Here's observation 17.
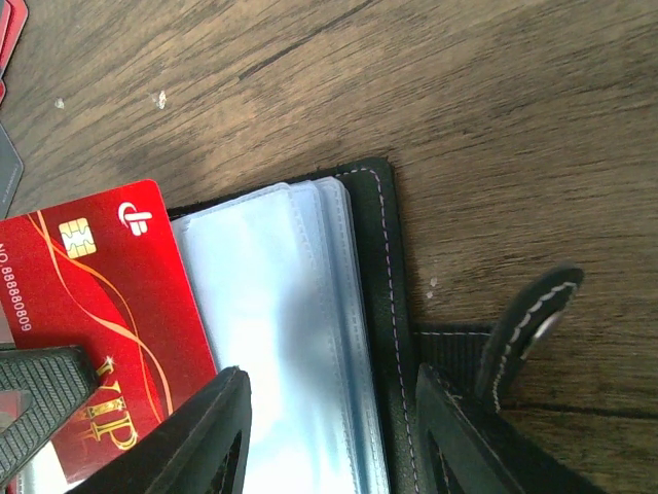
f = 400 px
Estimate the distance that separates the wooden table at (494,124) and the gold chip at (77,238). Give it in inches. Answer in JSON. {"estimate_in": 4.6}
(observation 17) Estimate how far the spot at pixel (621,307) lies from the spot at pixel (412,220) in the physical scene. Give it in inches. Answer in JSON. {"estimate_in": 1.8}
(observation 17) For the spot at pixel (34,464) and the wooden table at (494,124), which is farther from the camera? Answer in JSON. {"estimate": "spot at pixel (34,464)"}
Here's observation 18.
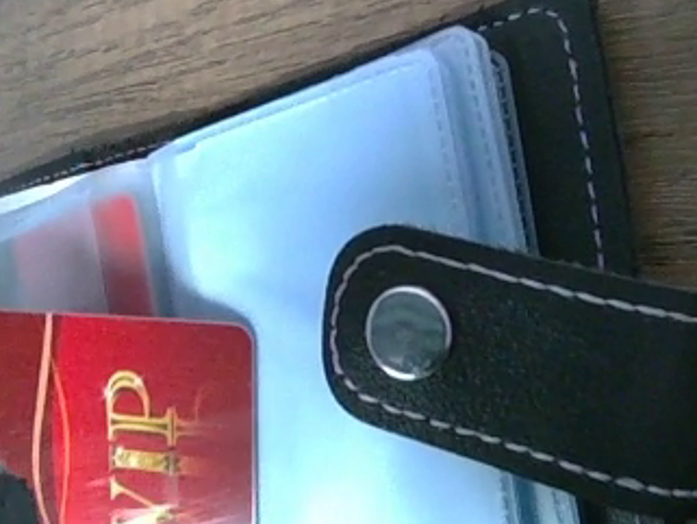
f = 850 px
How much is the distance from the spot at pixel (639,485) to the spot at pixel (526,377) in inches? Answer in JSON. {"estimate_in": 0.6}
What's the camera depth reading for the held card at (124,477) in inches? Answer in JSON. {"estimate_in": 5.5}
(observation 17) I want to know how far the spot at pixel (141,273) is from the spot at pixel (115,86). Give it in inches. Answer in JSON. {"estimate_in": 3.6}
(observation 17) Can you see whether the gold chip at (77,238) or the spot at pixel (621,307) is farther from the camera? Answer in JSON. {"estimate": "gold chip at (77,238)"}
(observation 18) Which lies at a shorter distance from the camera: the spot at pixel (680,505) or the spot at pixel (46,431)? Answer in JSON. {"estimate": "spot at pixel (680,505)"}
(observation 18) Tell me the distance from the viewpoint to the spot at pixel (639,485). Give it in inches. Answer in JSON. {"estimate_in": 3.3}
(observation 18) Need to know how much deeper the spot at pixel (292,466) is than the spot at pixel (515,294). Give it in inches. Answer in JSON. {"estimate_in": 1.7}
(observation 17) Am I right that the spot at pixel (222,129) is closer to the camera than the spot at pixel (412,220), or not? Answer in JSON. {"estimate": false}
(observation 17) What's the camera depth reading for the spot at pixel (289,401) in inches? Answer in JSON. {"estimate_in": 4.2}
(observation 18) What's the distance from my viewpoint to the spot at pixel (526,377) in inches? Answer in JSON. {"estimate_in": 3.4}
